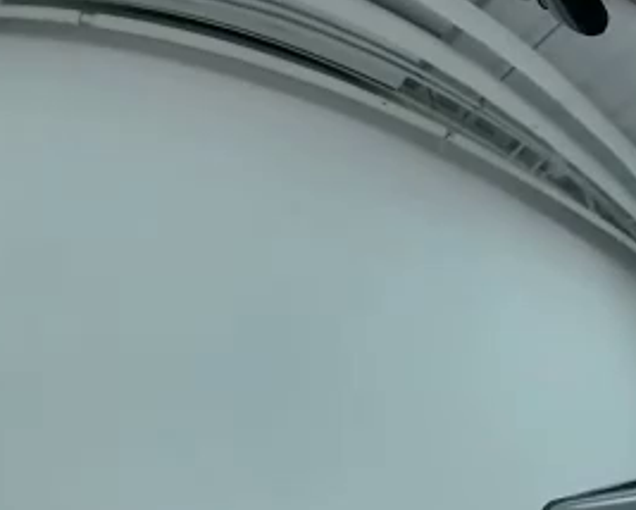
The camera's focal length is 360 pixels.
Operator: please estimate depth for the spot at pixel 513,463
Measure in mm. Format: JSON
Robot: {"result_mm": 803}
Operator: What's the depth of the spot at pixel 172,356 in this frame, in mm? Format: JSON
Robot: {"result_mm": 743}
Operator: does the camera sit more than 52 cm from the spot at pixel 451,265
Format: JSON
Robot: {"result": true}
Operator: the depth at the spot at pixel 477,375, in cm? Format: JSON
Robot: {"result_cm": 94.1}
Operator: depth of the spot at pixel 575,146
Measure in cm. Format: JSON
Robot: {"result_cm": 128.0}
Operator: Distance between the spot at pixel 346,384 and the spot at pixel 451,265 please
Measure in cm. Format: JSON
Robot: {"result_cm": 57.1}
